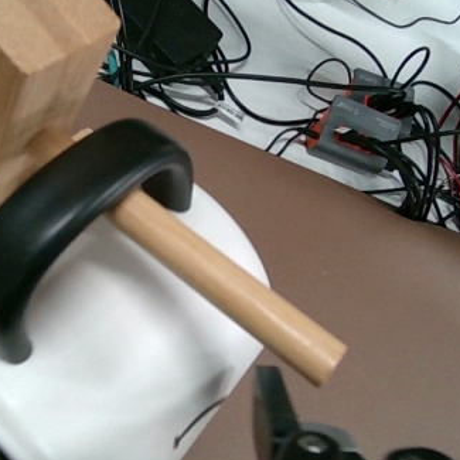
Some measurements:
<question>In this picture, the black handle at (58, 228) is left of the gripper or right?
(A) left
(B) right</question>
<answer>(A) left</answer>
